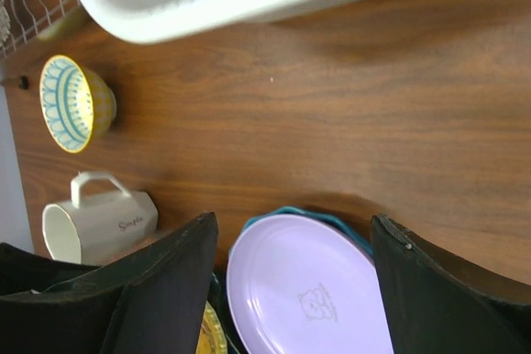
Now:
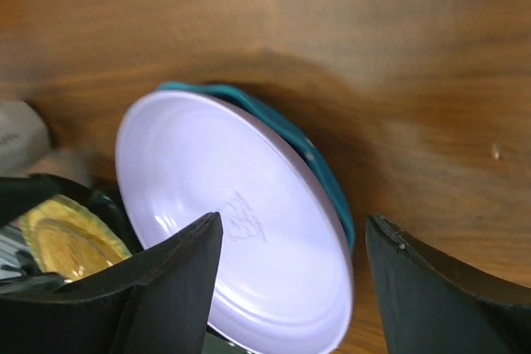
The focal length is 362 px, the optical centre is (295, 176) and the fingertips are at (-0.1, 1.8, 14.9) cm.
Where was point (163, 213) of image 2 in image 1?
[255, 297]
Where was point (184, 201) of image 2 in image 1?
[275, 289]
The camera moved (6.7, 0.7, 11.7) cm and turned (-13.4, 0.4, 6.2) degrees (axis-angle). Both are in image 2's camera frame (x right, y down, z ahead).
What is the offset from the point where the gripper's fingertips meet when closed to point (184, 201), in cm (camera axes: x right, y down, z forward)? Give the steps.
Same point in image 1: (275, 289)
Lens distortion: small
Without the rotation = (275, 289) rotated by (13.4, -0.4, -6.2) degrees = (281, 203)
Shift in x = 281 − 184 = 97 px
Pixels from centre = 281 − 295 = -14 px
Depth = (focal length × move right − pixels from centre × move ahead) ÷ shift = (362 × 6.7 − (-14) × 11.7) ÷ 97 = (2425.4 − (-163.8)) ÷ 97 = 2589.2 ÷ 97 = 26.7 cm
Right of the camera = (x − centre x) × depth ÷ focal length = (184 − 295) × 26.7 ÷ 362 = -8.2 cm
Down from the camera = (y − centre y) × depth ÷ focal length = (201 − 176) × 26.7 ÷ 362 = 1.8 cm
Offset = (right, down, depth) − fingertips = (-8.2, 1.8, 26.7) − (-0.1, 1.8, 14.9) = (-8.1, 0.0, 11.8) cm
If I closed now, would that point be between the fingertips? no
